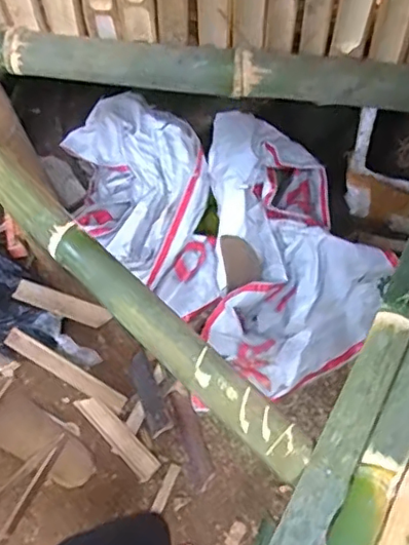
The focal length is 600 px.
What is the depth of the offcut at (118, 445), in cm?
133.8
